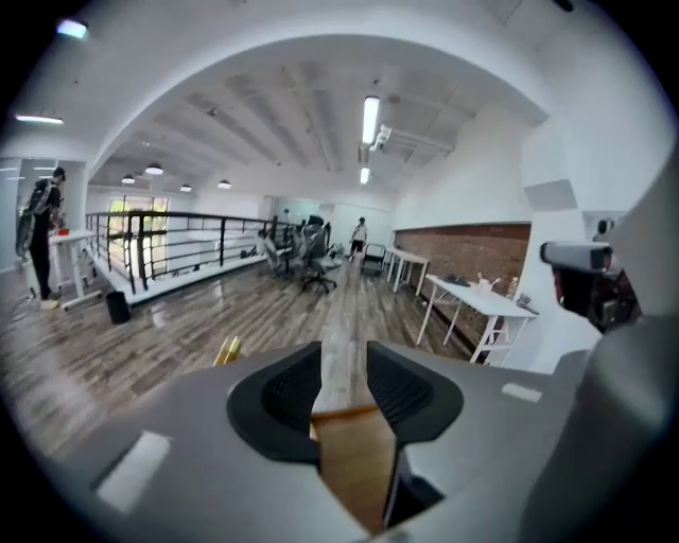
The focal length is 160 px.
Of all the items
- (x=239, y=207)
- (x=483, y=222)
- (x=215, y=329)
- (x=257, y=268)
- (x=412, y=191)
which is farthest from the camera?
(x=239, y=207)

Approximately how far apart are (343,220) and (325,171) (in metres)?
1.777

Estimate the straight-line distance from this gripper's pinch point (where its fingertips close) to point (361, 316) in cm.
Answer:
201.6

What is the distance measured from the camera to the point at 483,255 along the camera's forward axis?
151.8 cm

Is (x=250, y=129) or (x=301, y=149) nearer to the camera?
(x=250, y=129)

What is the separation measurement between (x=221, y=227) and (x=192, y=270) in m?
0.876

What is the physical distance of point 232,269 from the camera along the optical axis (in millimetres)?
2711

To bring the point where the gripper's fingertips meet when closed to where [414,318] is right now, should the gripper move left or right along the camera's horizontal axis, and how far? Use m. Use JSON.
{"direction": "right", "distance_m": 1.041}

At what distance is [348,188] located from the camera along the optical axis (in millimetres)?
5101

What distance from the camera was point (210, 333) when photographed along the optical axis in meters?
1.125

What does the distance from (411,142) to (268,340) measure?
3.537 m

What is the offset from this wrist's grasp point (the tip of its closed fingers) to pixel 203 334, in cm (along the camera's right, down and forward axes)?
(-122.4, 54.5, 97.2)

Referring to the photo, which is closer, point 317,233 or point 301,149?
point 317,233

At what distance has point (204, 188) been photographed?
4.256 m

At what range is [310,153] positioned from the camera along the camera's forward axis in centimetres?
463.3

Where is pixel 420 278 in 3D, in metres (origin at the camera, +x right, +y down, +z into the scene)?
(1.650, 0.248, 3.158)

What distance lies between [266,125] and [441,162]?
4.058 m

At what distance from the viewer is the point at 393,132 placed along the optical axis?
207.2cm

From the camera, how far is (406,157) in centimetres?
327.5

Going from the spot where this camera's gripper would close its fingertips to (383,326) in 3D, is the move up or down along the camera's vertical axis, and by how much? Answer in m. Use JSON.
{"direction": "down", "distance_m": 0.674}

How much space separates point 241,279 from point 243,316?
117.5 cm

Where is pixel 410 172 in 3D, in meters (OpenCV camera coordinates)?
(1.950, -2.708, 4.005)

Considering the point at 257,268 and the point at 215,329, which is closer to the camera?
the point at 215,329

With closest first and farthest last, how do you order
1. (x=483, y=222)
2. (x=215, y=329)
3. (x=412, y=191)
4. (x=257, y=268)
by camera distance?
(x=215, y=329) < (x=483, y=222) < (x=257, y=268) < (x=412, y=191)

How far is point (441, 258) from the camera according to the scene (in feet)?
8.222

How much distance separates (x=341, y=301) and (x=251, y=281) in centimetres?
150.5

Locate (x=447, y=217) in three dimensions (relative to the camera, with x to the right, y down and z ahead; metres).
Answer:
(1.676, -0.777, 2.230)
